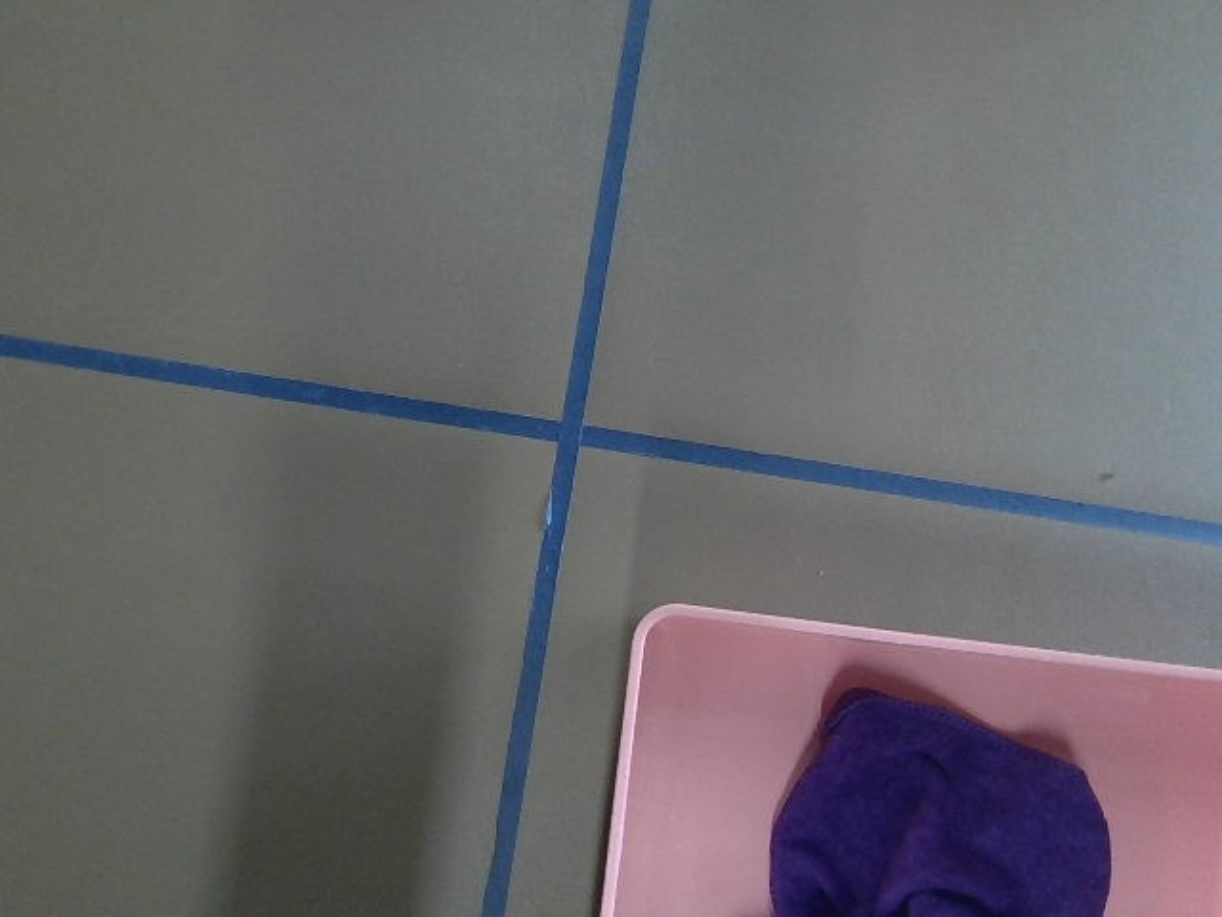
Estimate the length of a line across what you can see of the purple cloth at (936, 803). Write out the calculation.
True size ~ 13.8 cm
Edges: (785, 803), (1096, 803)
Apparent size = 1096 - 785 = 311 px
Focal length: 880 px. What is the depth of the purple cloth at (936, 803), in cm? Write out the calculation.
Distance = focal length * true size / apparent size = 880 * 13.8 / 311 = 39.0 cm
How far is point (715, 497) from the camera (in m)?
0.417
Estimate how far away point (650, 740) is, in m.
0.402
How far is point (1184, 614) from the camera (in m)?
0.423
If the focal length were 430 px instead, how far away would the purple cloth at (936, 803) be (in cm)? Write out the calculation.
Distance = focal length * true size / apparent size = 430 * 13.8 / 311 = 19.1 cm
